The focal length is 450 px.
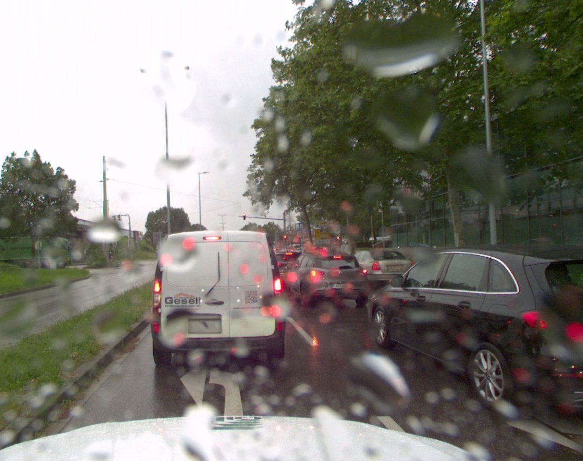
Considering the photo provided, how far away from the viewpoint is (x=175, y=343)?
5.37 m

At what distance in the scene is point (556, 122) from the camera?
620 inches

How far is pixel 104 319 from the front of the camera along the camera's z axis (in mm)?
7844

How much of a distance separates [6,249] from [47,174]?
2195 centimetres

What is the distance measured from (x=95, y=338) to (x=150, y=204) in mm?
2555

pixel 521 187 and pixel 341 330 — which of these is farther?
pixel 521 187

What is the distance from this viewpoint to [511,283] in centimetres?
448

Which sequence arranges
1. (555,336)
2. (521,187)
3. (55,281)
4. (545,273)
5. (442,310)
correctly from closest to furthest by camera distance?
(555,336), (545,273), (442,310), (55,281), (521,187)

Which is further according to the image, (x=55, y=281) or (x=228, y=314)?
(x=55, y=281)

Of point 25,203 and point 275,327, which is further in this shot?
point 25,203

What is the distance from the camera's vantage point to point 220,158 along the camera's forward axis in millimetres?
5558

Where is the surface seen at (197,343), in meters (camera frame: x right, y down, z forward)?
(-1.19, 1.37, 5.36)

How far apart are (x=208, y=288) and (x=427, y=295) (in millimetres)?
2615

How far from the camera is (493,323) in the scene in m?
4.40

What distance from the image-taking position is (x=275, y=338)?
5.58 m

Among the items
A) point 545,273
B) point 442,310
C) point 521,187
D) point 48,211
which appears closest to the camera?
point 545,273

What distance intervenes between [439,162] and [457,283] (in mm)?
14557

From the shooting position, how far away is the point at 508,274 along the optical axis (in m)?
4.56

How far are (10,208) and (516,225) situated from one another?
146 ft

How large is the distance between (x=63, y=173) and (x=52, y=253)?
2391cm

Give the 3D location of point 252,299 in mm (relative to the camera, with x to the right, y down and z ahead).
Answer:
(-526, 848, 5562)

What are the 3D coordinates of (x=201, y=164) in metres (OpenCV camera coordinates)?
(-1.16, -0.82, 5.56)

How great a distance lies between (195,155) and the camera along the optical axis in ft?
18.4
